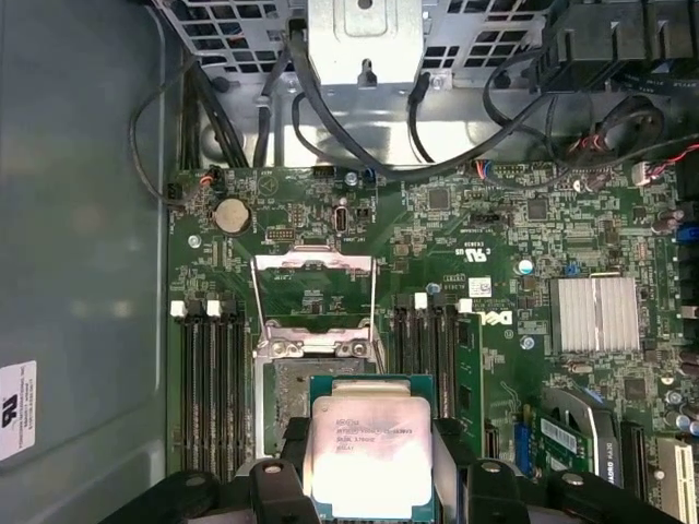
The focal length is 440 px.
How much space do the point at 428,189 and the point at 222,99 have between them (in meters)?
0.147

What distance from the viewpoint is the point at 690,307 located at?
9.62 inches

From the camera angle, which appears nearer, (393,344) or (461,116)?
(393,344)

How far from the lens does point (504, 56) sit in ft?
0.844

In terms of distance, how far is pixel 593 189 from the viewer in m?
0.256

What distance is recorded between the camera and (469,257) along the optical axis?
25.5cm

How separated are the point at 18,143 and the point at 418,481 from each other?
0.585ft

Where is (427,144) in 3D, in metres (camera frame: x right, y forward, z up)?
(0.051, 0.274, 0.077)

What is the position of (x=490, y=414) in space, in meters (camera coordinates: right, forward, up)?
(0.083, 0.248, -0.085)

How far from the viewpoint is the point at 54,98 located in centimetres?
16.1

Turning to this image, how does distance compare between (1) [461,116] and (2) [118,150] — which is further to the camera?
(1) [461,116]

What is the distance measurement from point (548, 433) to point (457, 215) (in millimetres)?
126

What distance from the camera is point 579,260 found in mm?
253

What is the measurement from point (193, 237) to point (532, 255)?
0.201 metres

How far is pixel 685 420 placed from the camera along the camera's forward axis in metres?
0.240

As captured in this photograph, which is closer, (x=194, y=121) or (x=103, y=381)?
(x=103, y=381)

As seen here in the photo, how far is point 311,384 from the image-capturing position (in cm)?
16.0

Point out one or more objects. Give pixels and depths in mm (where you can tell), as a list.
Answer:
- finned heatsink [595,313]: 239 mm
- cpu cover [315,258]
